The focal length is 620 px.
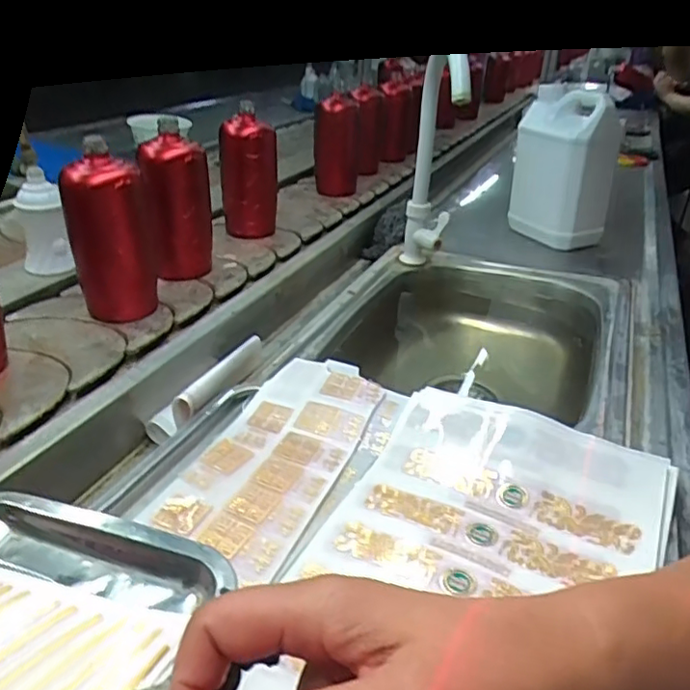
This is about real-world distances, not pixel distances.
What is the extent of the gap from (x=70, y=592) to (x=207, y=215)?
55.5cm

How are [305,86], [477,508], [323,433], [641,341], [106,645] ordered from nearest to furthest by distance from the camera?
[106,645], [477,508], [323,433], [641,341], [305,86]

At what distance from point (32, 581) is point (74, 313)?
40.7cm

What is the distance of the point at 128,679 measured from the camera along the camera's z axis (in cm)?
28.4

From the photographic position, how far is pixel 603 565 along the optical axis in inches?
15.60

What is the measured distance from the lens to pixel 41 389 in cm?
55.7

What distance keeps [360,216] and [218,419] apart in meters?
0.605

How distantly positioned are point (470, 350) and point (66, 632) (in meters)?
0.676

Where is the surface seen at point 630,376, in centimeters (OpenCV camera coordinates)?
(29.3, 3.2, 63.1)

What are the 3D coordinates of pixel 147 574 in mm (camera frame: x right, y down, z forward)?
(-111, 129, 346)

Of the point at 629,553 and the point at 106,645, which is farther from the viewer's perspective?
the point at 629,553

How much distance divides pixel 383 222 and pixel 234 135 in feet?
0.943

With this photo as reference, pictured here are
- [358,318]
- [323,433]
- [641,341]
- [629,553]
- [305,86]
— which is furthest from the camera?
[305,86]

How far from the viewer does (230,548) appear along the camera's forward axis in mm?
418

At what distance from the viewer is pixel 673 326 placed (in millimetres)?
728

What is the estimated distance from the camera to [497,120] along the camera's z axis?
1972 millimetres

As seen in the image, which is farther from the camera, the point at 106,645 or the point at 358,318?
the point at 358,318

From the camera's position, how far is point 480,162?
207.0 centimetres

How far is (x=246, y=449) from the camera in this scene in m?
0.512

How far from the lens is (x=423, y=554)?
1.349 ft

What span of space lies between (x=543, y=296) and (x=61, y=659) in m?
0.757

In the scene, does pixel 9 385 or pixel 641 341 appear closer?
pixel 9 385

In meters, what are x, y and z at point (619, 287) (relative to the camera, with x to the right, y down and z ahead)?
(0.379, -0.079, 0.850)
